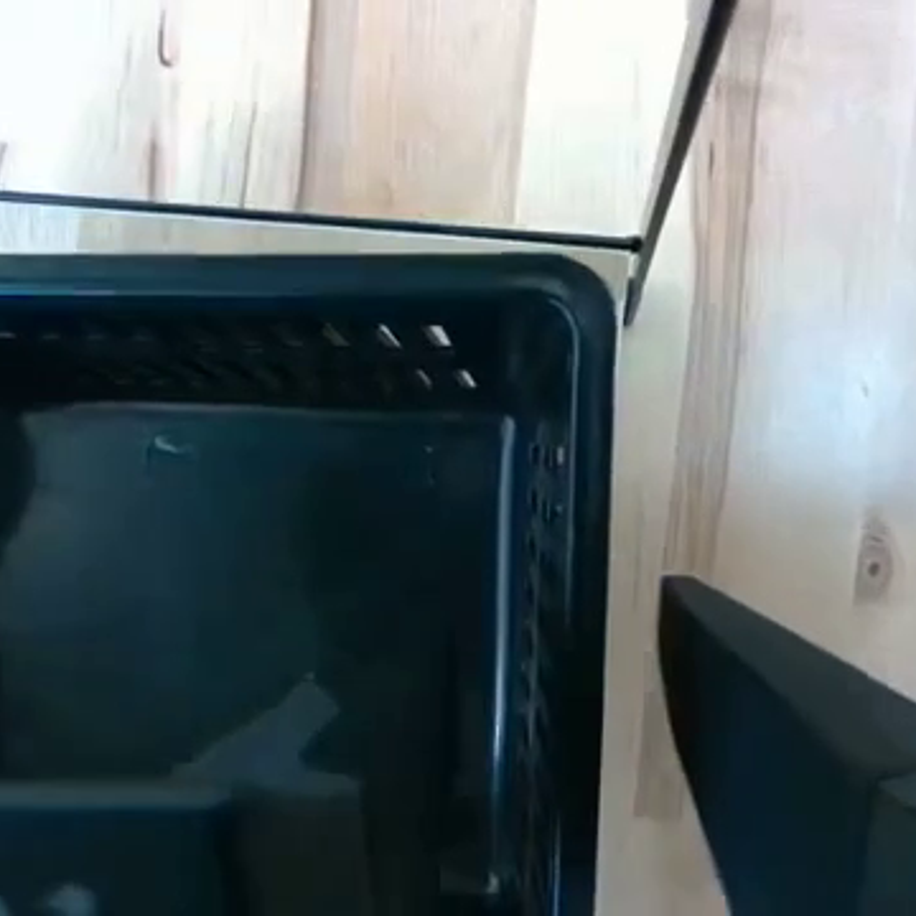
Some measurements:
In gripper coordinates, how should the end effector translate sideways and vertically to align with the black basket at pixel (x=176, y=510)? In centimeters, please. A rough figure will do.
9 cm to the left, 2 cm down
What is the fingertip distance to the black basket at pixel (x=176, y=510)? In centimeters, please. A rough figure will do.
12 cm
